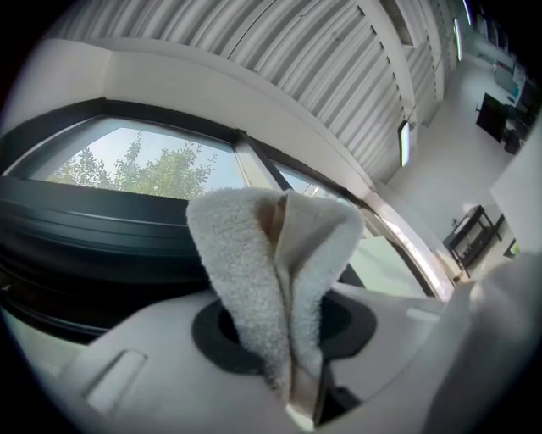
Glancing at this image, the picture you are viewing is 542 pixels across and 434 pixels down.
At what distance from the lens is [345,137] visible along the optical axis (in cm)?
131.3

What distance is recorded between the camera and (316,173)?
4.119 feet

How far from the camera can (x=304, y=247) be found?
7.6 centimetres

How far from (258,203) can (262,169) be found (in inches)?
12.39

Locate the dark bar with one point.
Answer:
(92,228)

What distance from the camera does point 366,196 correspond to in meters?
2.22

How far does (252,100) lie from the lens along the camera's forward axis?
2.131 ft

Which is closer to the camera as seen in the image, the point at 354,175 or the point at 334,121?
the point at 334,121

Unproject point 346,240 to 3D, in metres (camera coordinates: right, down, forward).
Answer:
(0.046, 0.016, 0.075)

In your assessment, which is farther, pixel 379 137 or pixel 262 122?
pixel 379 137

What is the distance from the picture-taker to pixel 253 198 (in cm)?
7.6

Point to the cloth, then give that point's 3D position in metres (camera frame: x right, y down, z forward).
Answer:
(272, 272), at (-0.001, 0.030, 0.064)

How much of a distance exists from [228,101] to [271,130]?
1.168ft

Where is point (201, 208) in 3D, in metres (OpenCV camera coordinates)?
(-0.042, -0.004, 0.067)

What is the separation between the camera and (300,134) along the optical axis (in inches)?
37.59

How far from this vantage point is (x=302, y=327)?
0.206ft

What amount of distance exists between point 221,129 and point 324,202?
853mm

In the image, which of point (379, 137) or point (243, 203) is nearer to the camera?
point (243, 203)

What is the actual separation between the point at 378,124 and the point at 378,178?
51.70 inches
